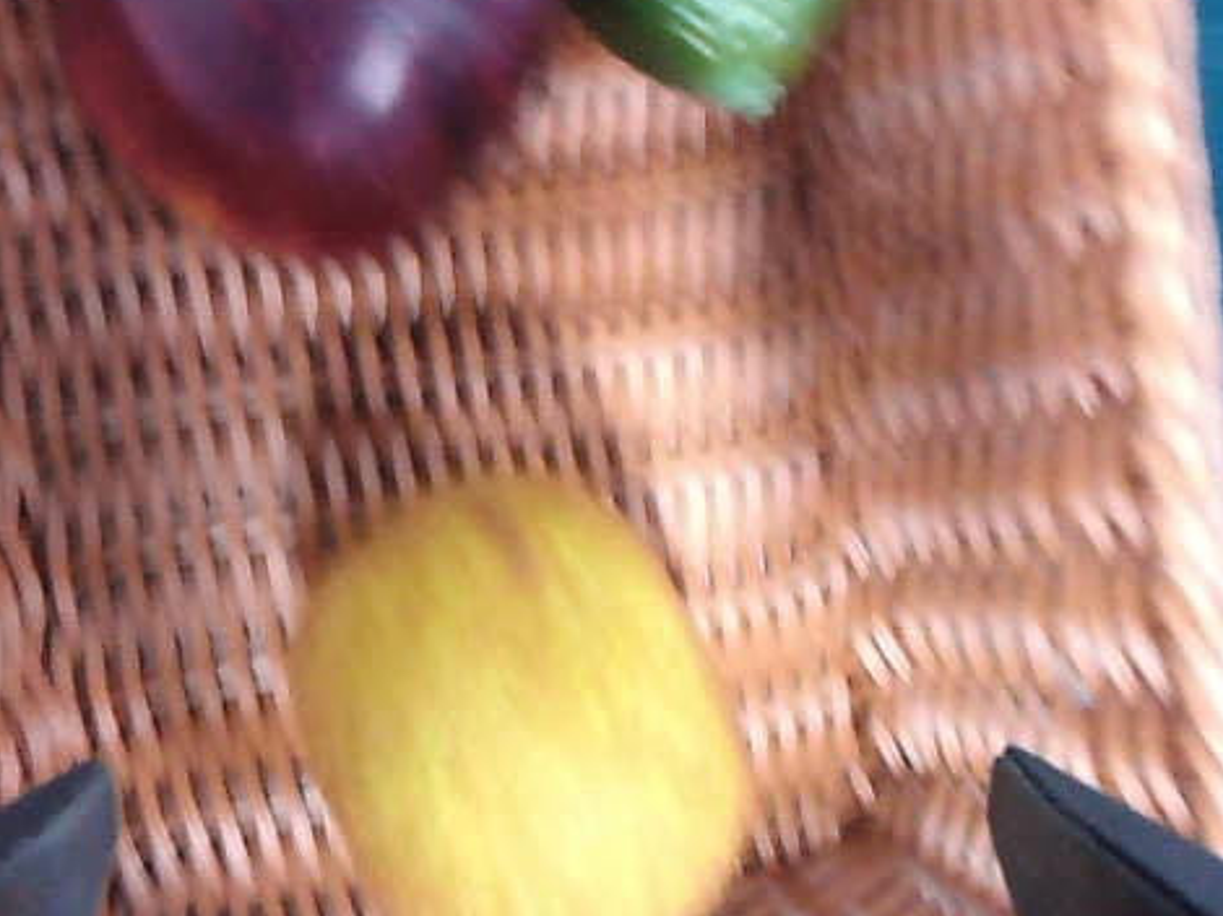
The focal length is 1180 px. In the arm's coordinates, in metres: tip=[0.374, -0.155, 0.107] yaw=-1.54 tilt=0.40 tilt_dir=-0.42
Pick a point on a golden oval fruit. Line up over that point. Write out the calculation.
Golden oval fruit: pixel (516, 735)
Going straight down, the gripper lands at: (530, 739)
Gap right in the image ≈ -0.002 m
Gap up in the image ≈ 0.000 m
Image right, in the arm's axes = (cos(yaw), sin(yaw)) = (cos(-1.54), sin(-1.54)) = (0.031, -1.000)
Image up, in the arm's axes = (-sin(yaw), cos(yaw)) = (1.000, 0.031)
Move = gap right · image right + gap up · image up = -0.002 · (0.031, -1.000) + 0.000 · (1.000, 0.031) = (0.000, 0.002) m
Goal = tip + move = (0.374, -0.155) + (0.000, 0.002) = (0.374, -0.153) m
Length of the move = √(0.000² + 0.002²) = 0.002 m
Lined up already (within 0.02 m)? 0.002 < 0.02, so yes
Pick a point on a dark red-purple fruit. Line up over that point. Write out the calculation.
Dark red-purple fruit: pixel (313, 37)
Going straight down, the gripper lands at: (530, 739)
Gap right in the image ≈ -0.026 m
Gap up in the image ≈ 0.081 m
Image right, in the arm's axes = (cos(yaw), sin(yaw)) = (cos(-1.54), sin(-1.54)) = (0.031, -1.000)
Image up, in the arm's axes = (-sin(yaw), cos(yaw)) = (1.000, 0.031)
Move = gap right · image right + gap up · image up = -0.026 · (0.031, -1.000) + 0.081 · (1.000, 0.031) = (0.080, 0.029) m
Goal = tip + move = (0.374, -0.155) + (0.080, 0.029) = (0.454, -0.126) m
Length of the move = √(0.080² + 0.029²) = 0.085 m
Lined up already (within 0.02 m)? 0.085 ≥ 0.02, so no
